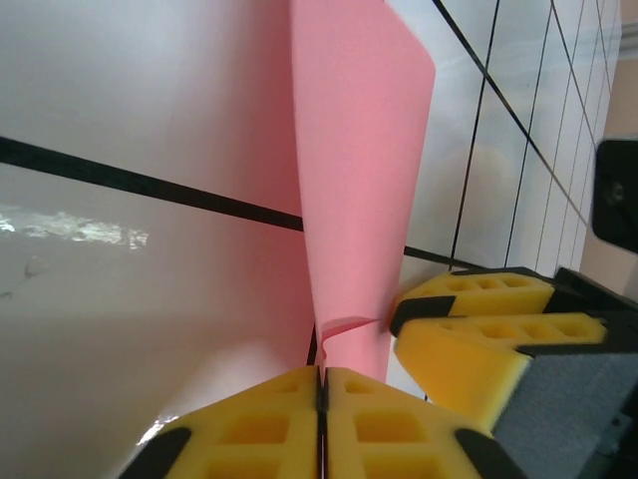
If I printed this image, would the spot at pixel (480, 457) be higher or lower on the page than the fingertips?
The spot at pixel (480, 457) is lower in the image.
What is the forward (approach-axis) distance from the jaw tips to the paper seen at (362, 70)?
About 66 millimetres, forward only.
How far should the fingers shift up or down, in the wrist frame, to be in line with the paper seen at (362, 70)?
The paper seen at (362, 70) is 66 millimetres up.
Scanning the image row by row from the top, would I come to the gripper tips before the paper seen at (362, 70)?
No.
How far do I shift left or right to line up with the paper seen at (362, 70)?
12 millimetres to the right or so.
